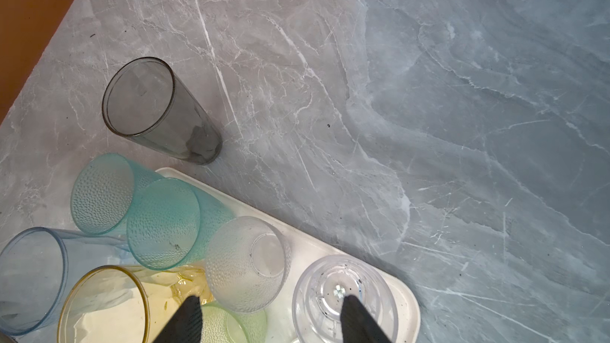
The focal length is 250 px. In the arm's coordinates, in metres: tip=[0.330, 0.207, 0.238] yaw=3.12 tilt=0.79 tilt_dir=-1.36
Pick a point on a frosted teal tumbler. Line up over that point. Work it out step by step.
Frosted teal tumbler: pixel (177, 216)
Going straight down, the gripper lands at: (308, 273)
Error right in the image ≈ -0.115 m
Error up in the image ≈ 0.047 m
Image right, in the arm's axes = (cos(yaw), sin(yaw)) = (cos(3.12), sin(3.12)) = (-1.000, 0.022)
Image up, in the arm's axes = (-sin(yaw), cos(yaw)) = (-0.022, -1.000)
Move = error right · image right + error up · image up = -0.115 · (-1.000, 0.022) + 0.047 · (-0.022, -1.000) = (0.114, -0.050) m
Target = tip + move = (0.330, 0.207) + (0.114, -0.050) = (0.444, 0.157) m
Distance to move = √(0.114² + (-0.050)²) = 0.124 m
Lined up already (within 0.02 m)? 0.124 ≥ 0.02, so no
